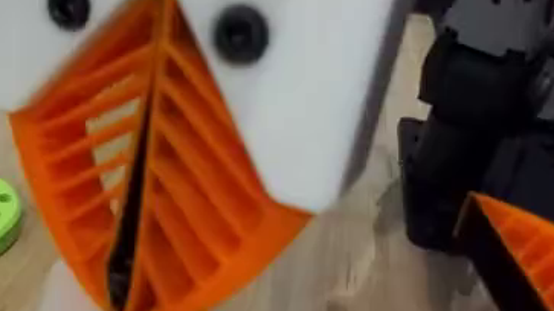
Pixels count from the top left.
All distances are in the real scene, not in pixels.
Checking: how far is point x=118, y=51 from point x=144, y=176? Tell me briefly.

Roughly 33 mm in a straight line.

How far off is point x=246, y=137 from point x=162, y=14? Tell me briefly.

Straight line: 38 mm.

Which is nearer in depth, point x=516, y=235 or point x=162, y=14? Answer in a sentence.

I'd say point x=162, y=14.

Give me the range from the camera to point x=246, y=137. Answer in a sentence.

It's about 119 mm away.

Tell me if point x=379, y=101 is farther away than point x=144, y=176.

no

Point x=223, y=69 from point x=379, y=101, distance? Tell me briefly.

Just about 33 mm.

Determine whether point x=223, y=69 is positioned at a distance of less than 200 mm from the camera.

yes

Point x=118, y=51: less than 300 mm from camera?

yes

